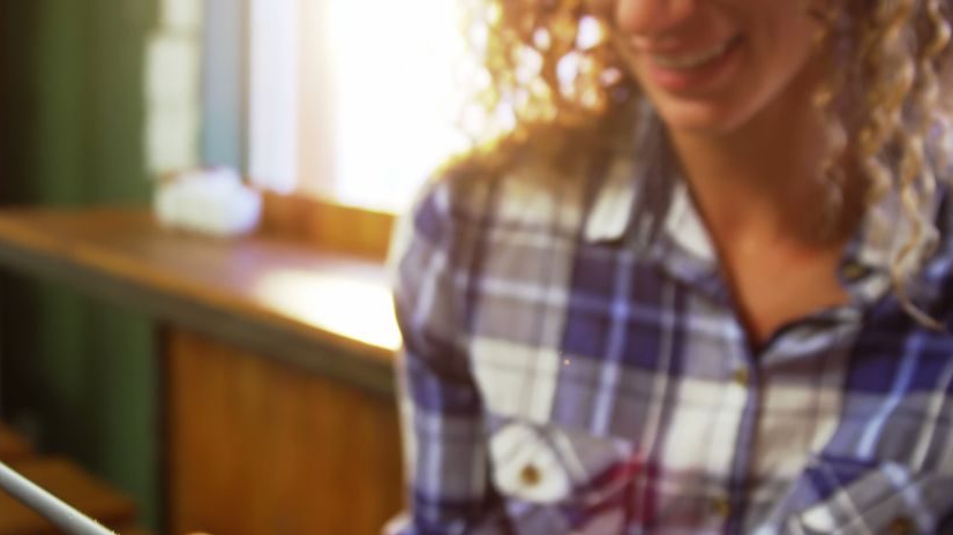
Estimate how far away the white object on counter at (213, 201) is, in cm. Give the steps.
Edge pixels: (152, 201), (261, 201)
True span ~ 17.8 cm
Span in the image = 261 - 152 = 109 px
Focal length ~ 1260 px
Depth = focal length * true span / span in the image = 1260 * 17.8 / 109 = 205.8 cm
